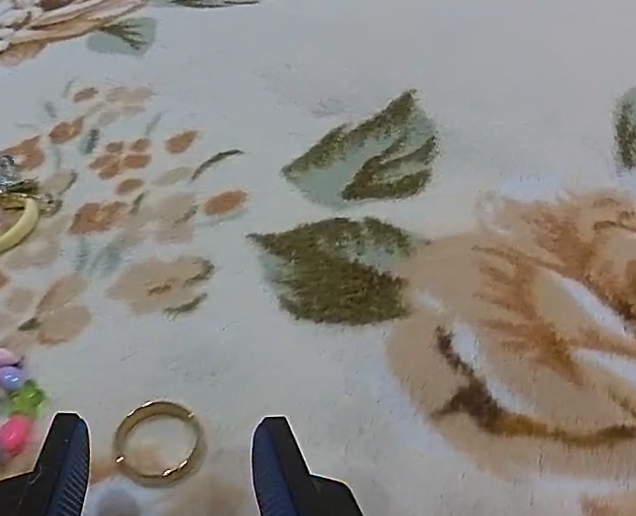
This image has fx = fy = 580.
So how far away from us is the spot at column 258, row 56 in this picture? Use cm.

About 25 cm.

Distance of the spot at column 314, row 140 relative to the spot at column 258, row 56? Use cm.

About 7 cm.

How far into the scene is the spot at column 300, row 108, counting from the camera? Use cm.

About 23 cm.

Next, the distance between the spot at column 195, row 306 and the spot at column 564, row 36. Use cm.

About 21 cm.

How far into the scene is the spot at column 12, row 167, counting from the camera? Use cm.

About 23 cm.

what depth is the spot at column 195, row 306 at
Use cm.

About 17 cm.

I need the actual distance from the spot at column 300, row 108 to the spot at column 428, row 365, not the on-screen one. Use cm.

About 12 cm.

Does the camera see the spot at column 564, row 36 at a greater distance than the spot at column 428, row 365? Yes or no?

Yes.

